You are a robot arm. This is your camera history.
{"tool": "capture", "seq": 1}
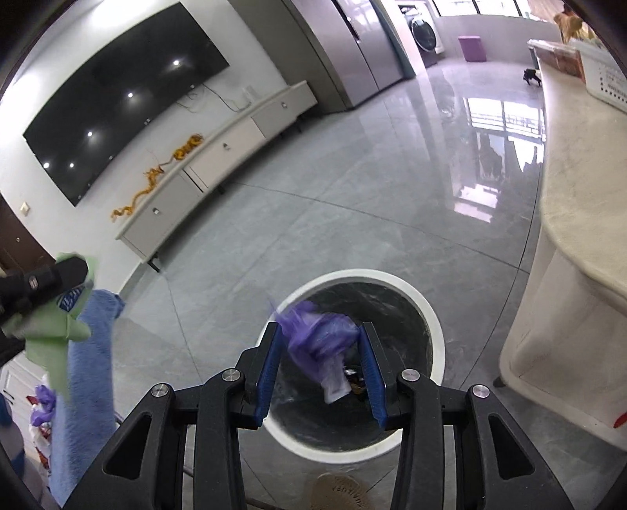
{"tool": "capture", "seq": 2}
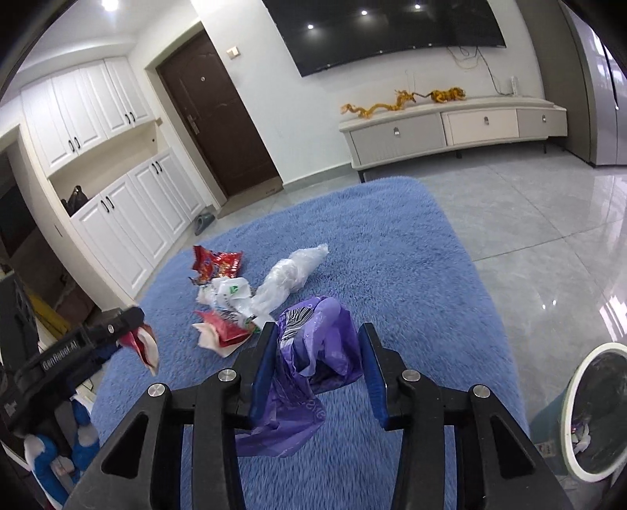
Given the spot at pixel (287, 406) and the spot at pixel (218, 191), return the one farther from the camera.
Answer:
Given the spot at pixel (287, 406) and the spot at pixel (218, 191), the farther one from the lens is the spot at pixel (218, 191).
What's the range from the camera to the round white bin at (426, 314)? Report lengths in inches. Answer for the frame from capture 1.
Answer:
In camera coordinates, the round white bin at (426, 314) has a depth of 9.6 in.
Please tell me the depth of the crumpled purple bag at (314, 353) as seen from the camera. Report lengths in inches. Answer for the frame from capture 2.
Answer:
The crumpled purple bag at (314, 353) has a depth from the camera of 3.8 in.
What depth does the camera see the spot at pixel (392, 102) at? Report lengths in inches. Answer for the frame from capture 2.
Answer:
The spot at pixel (392, 102) sits 51.3 in from the camera.
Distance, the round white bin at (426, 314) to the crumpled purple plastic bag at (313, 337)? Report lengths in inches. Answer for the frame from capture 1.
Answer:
The real-world distance between the round white bin at (426, 314) and the crumpled purple plastic bag at (313, 337) is approximately 7.3 in.
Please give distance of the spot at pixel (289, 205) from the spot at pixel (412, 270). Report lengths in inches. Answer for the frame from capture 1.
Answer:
The distance of the spot at pixel (289, 205) from the spot at pixel (412, 270) is about 26.1 in.
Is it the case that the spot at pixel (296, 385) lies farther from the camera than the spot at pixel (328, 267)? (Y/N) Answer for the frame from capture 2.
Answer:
N.
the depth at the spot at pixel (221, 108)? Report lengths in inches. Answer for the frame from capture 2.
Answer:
The camera is separated from the spot at pixel (221, 108) by 76.5 in.
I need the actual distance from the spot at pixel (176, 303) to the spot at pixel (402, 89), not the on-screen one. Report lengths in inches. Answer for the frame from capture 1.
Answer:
The distance separating the spot at pixel (176, 303) and the spot at pixel (402, 89) is roughly 87.7 in.
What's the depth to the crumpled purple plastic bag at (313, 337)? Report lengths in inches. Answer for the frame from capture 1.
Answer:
The distance from the camera to the crumpled purple plastic bag at (313, 337) is 4.2 in.
